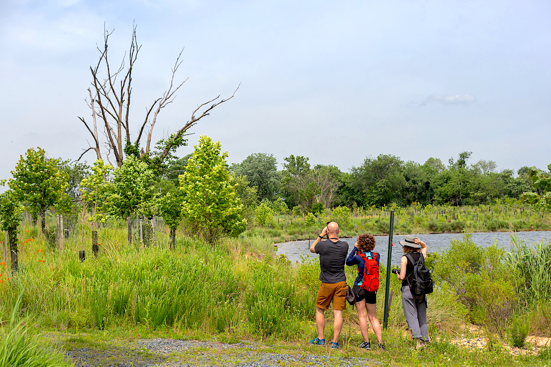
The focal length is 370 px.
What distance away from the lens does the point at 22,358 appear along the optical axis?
343 centimetres

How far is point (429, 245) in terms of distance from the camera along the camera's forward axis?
23375mm

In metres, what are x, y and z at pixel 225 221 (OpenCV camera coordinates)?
(-1.77, 1.37, 13.13)

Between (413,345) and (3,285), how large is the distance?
720cm

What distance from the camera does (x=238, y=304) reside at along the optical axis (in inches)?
274

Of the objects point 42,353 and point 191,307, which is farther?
point 191,307

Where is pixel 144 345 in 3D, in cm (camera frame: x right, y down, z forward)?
(-173, 214, 486)

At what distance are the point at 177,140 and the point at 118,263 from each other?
14241 mm

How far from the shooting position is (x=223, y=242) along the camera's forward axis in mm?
14266

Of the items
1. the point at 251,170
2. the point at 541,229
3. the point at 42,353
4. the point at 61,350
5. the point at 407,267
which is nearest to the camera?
the point at 42,353

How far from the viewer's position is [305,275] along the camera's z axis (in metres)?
8.40

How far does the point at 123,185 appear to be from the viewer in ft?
39.8

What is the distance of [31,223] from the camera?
1600 cm

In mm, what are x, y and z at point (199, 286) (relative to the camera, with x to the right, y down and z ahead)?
(-1452, 1990, 7090)

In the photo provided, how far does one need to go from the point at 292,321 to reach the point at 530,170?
472cm

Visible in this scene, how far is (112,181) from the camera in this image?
1350cm

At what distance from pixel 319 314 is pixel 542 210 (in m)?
41.9

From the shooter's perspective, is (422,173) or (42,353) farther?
(422,173)

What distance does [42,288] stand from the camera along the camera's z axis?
6.60 metres

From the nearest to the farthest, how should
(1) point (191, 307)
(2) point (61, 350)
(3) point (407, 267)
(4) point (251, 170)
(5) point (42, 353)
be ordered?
(5) point (42, 353) → (2) point (61, 350) → (3) point (407, 267) → (1) point (191, 307) → (4) point (251, 170)

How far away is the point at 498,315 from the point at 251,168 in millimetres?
47582

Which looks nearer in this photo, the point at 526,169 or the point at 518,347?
the point at 518,347

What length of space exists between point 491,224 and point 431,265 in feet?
97.3
